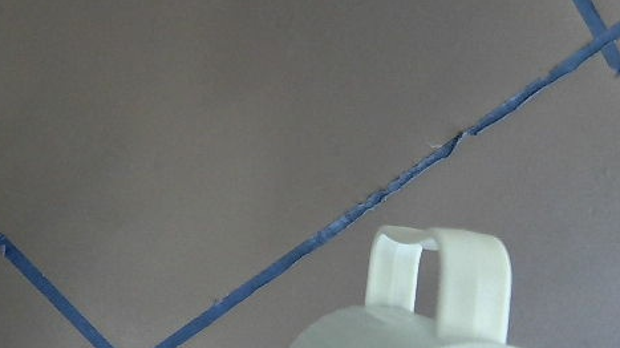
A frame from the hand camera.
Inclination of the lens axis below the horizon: 75°
